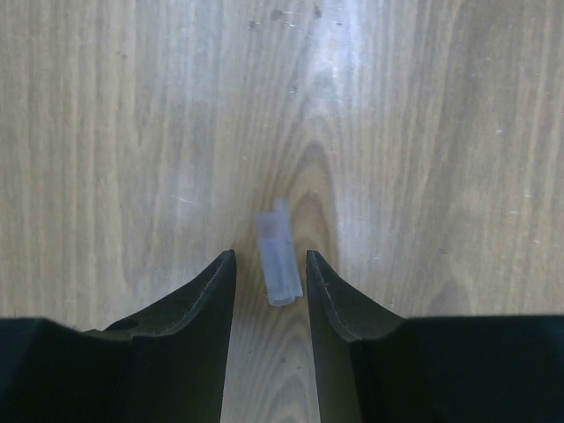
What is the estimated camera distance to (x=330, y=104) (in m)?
0.145

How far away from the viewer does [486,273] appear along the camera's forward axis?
156mm

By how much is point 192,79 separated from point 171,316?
0.335ft

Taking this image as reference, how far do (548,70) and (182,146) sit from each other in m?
0.158

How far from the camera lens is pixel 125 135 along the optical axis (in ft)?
0.480

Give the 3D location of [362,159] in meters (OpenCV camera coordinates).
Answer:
(0.034, -0.023, 0.149)

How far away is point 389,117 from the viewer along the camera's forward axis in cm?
14.6

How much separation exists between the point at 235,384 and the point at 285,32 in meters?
0.159

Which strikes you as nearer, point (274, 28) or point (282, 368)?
point (274, 28)

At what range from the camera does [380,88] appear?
14.4 centimetres

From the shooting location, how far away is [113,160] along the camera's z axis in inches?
5.82

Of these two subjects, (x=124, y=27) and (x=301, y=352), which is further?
(x=301, y=352)

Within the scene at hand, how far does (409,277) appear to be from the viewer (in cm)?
15.6

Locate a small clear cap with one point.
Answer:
(279, 259)

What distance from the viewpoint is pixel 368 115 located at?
14.6cm

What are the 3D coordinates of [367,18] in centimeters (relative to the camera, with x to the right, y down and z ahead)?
(3.4, -8.0, 14.1)

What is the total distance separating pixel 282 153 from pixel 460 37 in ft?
0.289

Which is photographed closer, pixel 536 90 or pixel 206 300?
pixel 206 300
